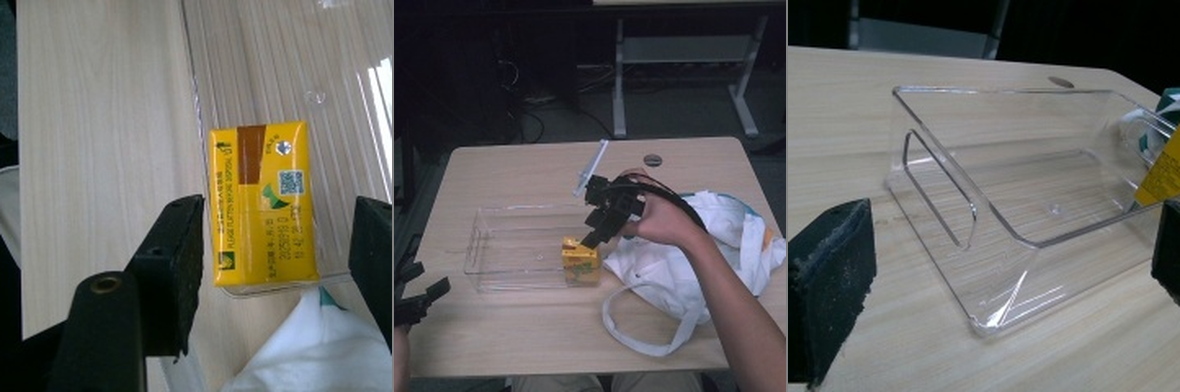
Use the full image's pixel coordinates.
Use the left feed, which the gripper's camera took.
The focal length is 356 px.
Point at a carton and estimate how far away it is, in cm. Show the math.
Position in the image: (265, 203)
Endpoints: (211, 213), (313, 205)
Size in pixels = √((313 - 211)² + (213 - 205)²) = 102 px
True size ≈ 4.0 cm
Distance = focal length · true size / size in pixels = 356 · 4.0 / 102 = 14.0 cm
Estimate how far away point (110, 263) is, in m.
0.254
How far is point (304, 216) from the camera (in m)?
0.135
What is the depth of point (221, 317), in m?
0.240
